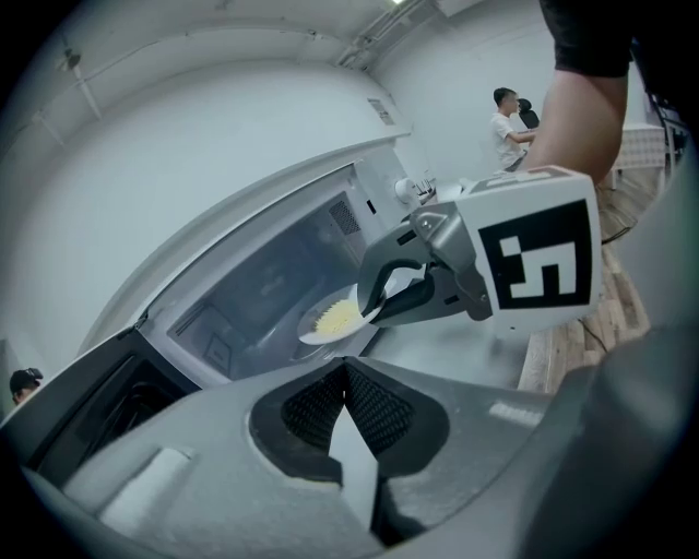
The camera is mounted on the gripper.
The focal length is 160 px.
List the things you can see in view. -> An open microwave, a white plate of yellow food, two grippers, a black-and-white marker, a person's arm, a seated person in a white shirt, part of another person's head, white walls and a wood-look floor.
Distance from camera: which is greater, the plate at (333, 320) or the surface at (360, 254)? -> surface at (360, 254)
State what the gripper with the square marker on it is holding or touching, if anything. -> It is gripping the edge of a white plate with yellow food on it.
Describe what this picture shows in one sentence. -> A fisheye view from a gripper shows a second gripper with a black-and-white square marker holding a white plate of yellow food at an open microwave in a white room, with people in the background.
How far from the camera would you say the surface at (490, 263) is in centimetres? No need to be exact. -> 7
